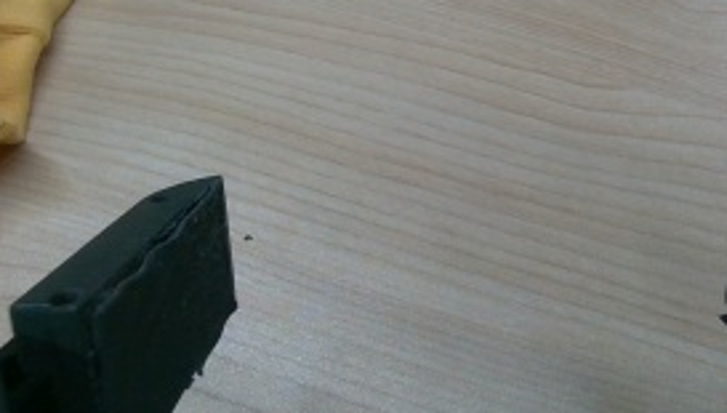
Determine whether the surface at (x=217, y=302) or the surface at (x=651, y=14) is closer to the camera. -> surface at (x=217, y=302)
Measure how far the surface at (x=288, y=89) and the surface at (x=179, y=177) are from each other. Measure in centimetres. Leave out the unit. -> 4.1
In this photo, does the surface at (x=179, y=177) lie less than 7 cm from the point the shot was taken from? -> no
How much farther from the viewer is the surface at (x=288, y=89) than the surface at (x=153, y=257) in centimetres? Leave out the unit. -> 10.5
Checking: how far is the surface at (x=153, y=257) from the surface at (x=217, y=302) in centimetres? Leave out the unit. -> 2.2
